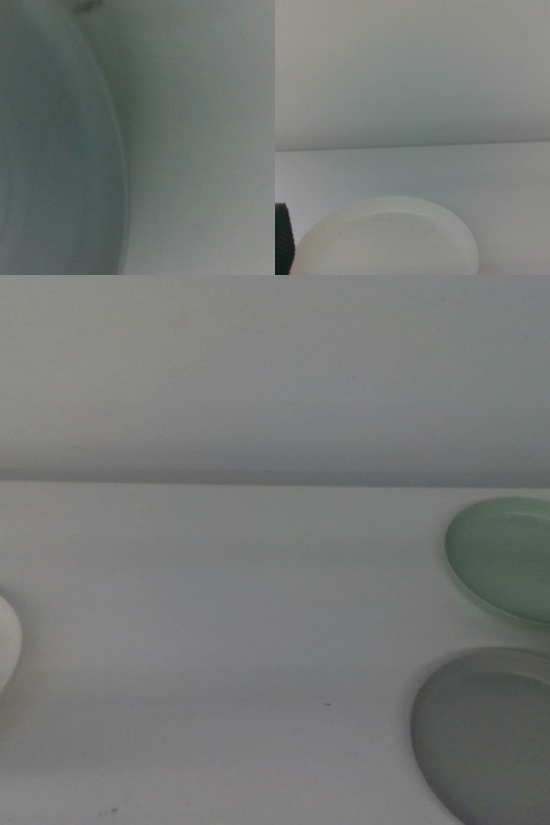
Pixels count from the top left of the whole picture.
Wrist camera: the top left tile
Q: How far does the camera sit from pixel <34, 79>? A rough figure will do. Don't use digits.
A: Eighteen centimetres.
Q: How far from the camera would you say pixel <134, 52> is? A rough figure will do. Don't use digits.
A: Eighteen centimetres.
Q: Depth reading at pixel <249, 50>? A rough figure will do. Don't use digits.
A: Eighteen centimetres.
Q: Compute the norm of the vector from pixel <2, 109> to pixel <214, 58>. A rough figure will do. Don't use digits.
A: Seven centimetres.
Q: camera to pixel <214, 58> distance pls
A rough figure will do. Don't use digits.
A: Eighteen centimetres.
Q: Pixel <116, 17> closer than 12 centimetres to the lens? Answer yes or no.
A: No.
